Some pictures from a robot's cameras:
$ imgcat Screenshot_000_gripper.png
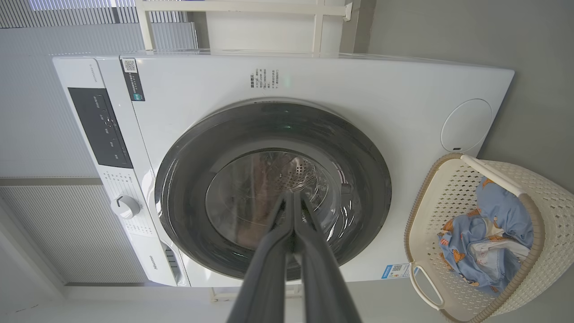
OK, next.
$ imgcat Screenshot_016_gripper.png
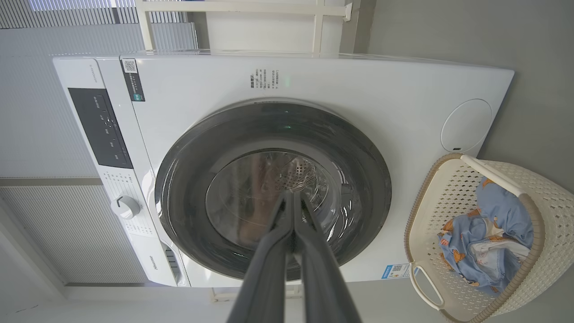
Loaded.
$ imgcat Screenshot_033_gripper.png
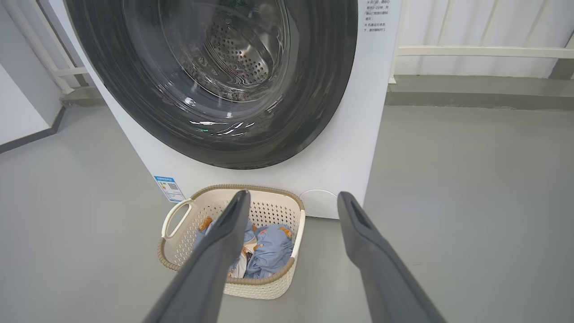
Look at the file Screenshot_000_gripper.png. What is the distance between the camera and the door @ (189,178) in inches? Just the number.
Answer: 15.5
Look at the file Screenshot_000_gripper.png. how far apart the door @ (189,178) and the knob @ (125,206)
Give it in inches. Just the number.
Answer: 7.2
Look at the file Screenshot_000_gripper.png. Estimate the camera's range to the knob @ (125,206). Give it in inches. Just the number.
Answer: 17.8
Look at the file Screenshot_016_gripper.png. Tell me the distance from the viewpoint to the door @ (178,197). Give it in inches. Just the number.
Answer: 16.1
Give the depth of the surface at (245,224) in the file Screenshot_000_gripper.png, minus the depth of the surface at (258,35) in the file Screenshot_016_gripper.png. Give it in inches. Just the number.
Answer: -21.3
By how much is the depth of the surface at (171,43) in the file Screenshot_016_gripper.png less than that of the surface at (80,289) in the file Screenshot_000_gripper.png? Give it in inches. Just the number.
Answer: 30.2
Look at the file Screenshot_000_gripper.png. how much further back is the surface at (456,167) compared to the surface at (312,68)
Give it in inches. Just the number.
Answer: 2.4
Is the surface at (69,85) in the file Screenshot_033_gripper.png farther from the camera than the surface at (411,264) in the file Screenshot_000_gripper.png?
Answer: Yes
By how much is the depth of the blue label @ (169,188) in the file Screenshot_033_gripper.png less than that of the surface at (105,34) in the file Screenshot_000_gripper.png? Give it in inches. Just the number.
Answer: 16.2
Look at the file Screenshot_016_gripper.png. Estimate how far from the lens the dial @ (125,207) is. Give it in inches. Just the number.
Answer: 17.9
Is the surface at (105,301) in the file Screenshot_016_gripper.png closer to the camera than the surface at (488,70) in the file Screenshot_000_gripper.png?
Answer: No
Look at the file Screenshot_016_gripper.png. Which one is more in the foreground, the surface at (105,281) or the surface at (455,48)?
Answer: surface at (455,48)
